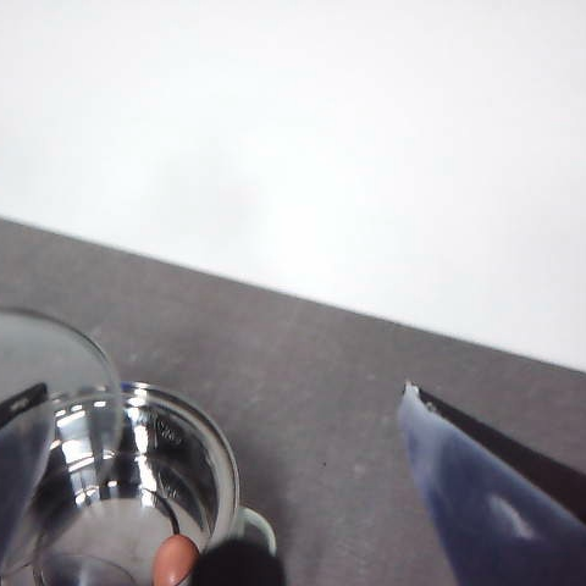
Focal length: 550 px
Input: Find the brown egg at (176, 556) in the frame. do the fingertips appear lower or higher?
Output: higher
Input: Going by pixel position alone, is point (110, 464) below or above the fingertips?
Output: below
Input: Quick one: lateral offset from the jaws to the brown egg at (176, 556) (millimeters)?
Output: 43 mm to the left
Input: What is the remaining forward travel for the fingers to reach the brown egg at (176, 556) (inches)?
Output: 9.3 in
